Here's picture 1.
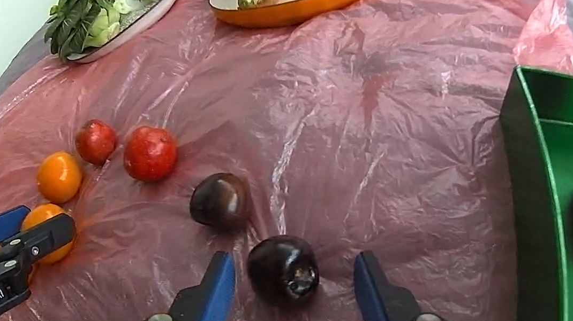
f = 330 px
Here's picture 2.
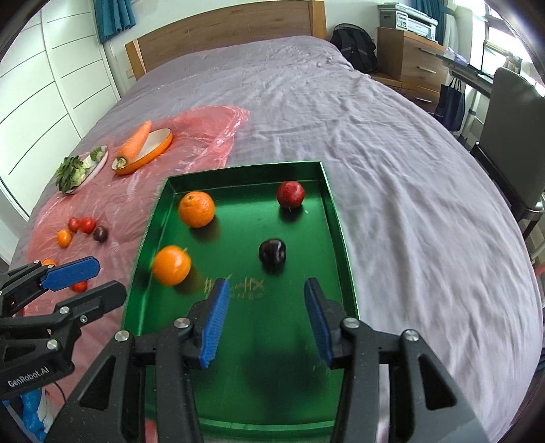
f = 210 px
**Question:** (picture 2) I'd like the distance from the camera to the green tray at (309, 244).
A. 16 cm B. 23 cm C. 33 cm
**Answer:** B

